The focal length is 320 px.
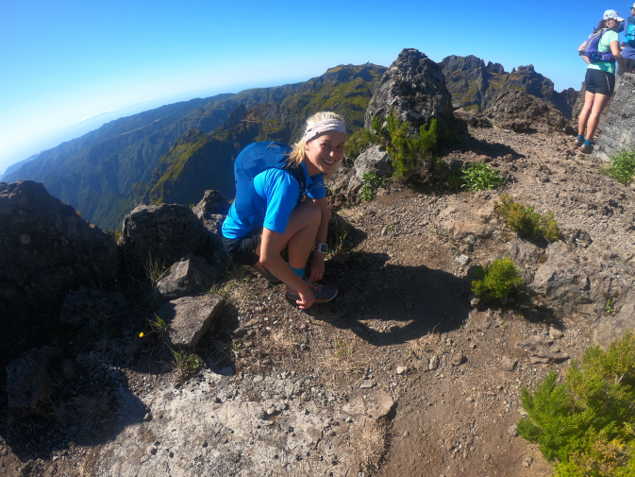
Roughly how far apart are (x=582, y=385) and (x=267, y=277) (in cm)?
326

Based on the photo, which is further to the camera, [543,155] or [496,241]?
[543,155]

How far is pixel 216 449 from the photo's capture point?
9.39ft

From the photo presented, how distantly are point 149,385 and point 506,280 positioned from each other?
13.2 ft

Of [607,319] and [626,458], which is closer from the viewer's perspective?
[626,458]

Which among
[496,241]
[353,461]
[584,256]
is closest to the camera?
[353,461]

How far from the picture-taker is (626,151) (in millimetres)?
5521

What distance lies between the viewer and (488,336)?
3486 mm

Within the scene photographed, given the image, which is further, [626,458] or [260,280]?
[260,280]

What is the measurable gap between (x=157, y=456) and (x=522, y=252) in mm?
4563

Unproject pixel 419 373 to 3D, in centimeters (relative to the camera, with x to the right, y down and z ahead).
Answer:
(109, 144, 336)

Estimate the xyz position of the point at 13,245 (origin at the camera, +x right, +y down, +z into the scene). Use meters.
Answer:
(-3.46, 0.07, 3.76)

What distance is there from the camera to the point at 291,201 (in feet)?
10.5

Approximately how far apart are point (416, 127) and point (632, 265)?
4.53 metres

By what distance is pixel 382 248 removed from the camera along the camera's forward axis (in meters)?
4.86

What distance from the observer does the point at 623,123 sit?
18.6ft

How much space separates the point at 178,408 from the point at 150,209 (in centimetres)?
263

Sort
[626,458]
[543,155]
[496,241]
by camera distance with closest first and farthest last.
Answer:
[626,458] < [496,241] < [543,155]

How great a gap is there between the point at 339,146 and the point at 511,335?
2.80 meters

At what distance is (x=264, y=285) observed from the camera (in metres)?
4.31

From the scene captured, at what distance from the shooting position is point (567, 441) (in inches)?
91.3

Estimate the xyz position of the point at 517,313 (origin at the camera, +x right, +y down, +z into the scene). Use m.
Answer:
(2.29, 0.85, 3.55)

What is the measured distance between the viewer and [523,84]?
74771 millimetres
